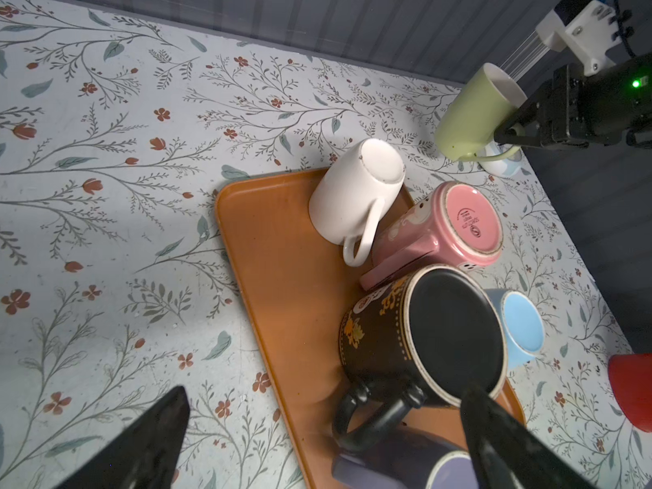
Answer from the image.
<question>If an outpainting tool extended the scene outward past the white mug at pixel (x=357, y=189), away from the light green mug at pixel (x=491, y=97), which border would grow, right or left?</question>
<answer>left</answer>
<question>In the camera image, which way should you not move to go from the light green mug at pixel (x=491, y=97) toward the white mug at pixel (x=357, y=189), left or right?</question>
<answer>right</answer>
